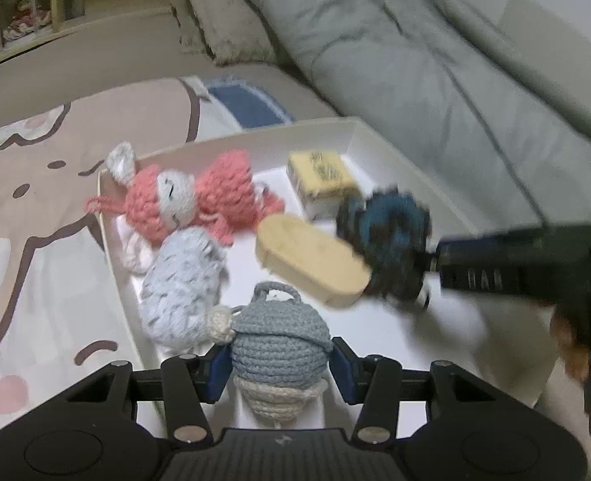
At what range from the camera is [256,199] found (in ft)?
0.758

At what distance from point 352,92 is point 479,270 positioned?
34.9cm

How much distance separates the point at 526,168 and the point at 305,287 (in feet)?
0.989

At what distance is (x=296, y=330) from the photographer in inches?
4.75

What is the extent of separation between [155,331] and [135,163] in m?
0.126

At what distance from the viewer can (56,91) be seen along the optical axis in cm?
36.4

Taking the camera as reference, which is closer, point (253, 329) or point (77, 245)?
point (253, 329)

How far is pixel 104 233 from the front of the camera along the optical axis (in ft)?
0.558

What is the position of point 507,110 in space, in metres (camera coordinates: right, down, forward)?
(0.277, -0.176, 0.310)

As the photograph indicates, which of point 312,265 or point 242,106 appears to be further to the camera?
point 242,106

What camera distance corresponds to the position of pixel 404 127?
0.362 m

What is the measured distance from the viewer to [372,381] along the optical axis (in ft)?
0.278

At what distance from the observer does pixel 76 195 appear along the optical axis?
235 mm

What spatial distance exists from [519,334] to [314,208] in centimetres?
21.6

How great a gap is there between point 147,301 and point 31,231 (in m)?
0.160

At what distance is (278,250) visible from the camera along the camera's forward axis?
213mm

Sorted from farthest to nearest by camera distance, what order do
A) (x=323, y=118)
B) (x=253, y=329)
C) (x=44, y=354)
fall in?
(x=323, y=118)
(x=44, y=354)
(x=253, y=329)

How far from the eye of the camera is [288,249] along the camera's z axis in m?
0.215

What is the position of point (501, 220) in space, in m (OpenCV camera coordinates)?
(0.239, -0.029, 0.303)

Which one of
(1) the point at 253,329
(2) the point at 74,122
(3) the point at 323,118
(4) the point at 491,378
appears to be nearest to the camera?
(1) the point at 253,329

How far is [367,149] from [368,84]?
142 mm

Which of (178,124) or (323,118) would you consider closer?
(178,124)

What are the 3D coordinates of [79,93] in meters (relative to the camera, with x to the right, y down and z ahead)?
(-0.340, -0.248, 0.369)
